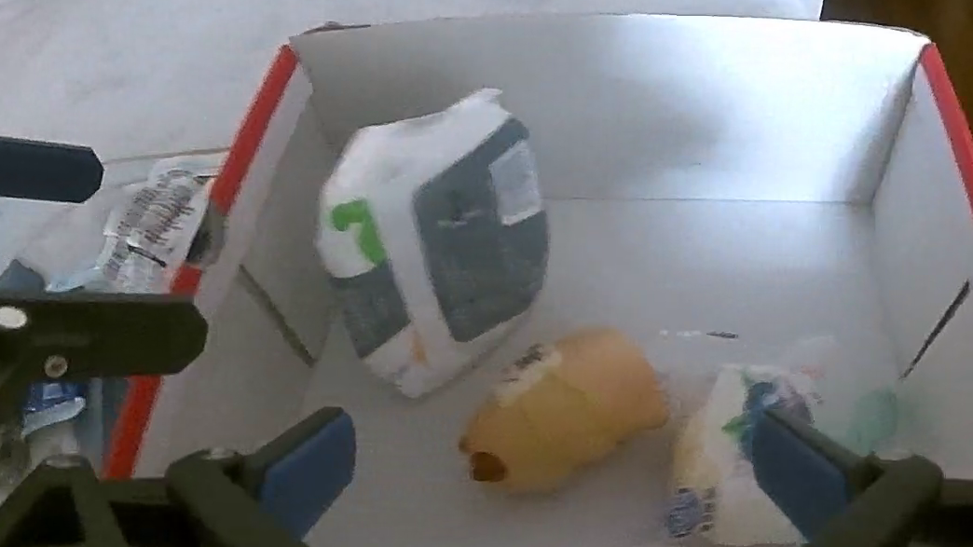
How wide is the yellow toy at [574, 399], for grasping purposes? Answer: Around 45 mm
